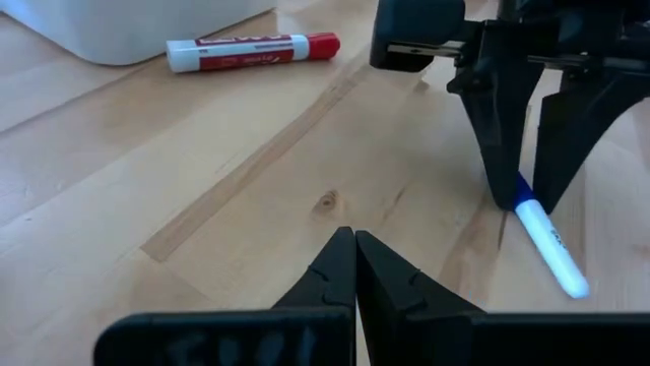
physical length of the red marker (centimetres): 12
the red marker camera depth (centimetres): 20
